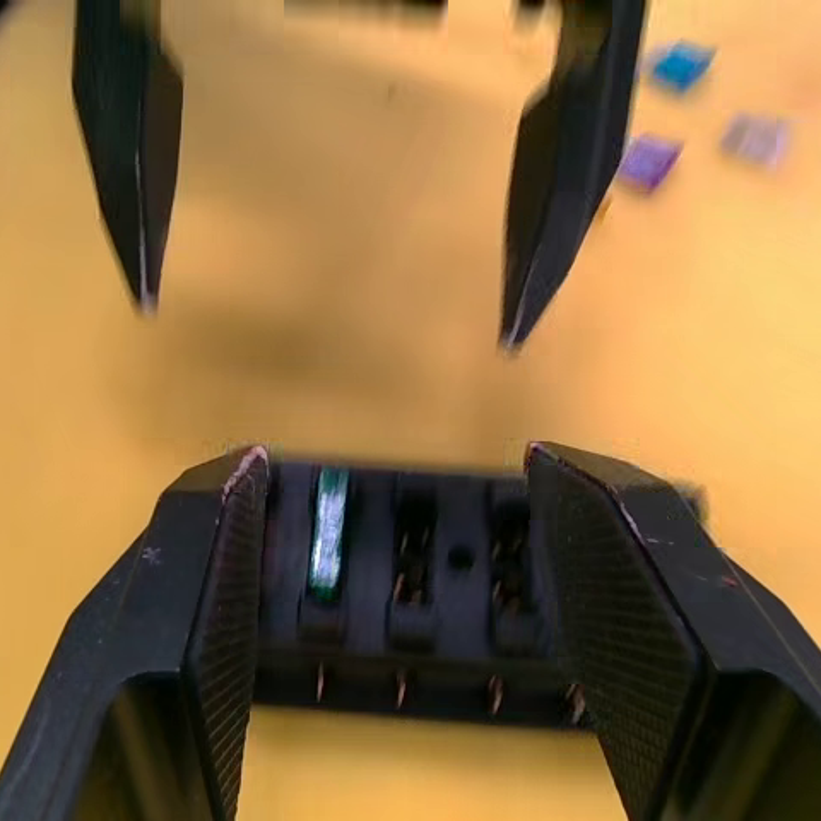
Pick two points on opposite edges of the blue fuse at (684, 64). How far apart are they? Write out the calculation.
Actual size ≈ 1.4 cm
Endpoints: (668, 48), (698, 78)
Apparent size = √((698 - 668)² + (78 - 48)²) = 42 px
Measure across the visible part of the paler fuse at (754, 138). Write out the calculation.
Actual size ≈ 2.0 cm
Endpoints: (725, 131), (785, 146)
Apparent size = √((785 - 725)² + (146 - 131)²) = 62 px
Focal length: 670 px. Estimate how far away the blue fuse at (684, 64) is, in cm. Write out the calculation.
Distance = focal length · actual size / apparent size = 670 · 1.4 / 42 = 22.3 cm
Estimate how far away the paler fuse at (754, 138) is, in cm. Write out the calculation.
Distance = focal length · actual size / apparent size = 670 · 2.0 / 62 = 21.6 cm
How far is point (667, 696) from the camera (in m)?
0.06
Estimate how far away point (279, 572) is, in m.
0.12
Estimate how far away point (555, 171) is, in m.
0.12
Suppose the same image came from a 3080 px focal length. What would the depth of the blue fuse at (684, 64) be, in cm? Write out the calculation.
Distance = focal length · actual size / apparent size = 3080 · 1.4 / 42 = 102.7 cm
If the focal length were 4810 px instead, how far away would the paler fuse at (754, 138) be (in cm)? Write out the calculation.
Distance = focal length · actual size / apparent size = 4810 · 2.0 / 62 = 155.2 cm
